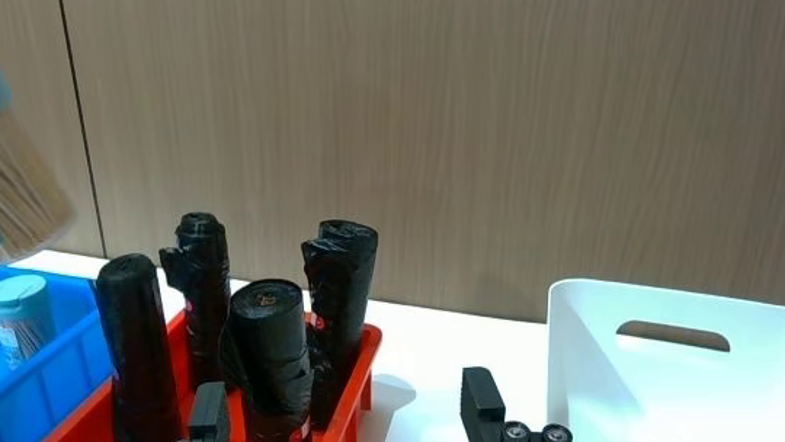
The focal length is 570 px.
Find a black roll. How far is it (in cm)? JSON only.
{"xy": [146, 415], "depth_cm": 39.0}
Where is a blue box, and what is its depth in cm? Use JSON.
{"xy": [3, 412], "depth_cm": 40.7}
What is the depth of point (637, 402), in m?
0.463
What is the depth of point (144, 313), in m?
0.369
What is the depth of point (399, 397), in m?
0.502
